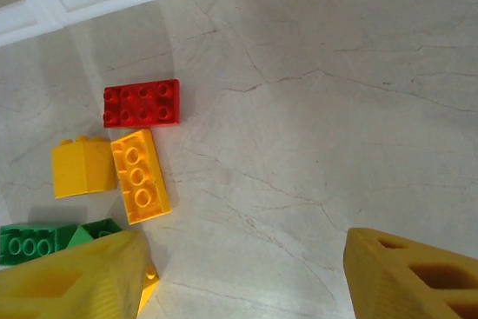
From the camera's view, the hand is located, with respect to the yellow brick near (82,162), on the right.
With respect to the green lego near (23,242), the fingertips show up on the right side of the frame.
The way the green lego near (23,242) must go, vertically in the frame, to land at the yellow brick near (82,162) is up.
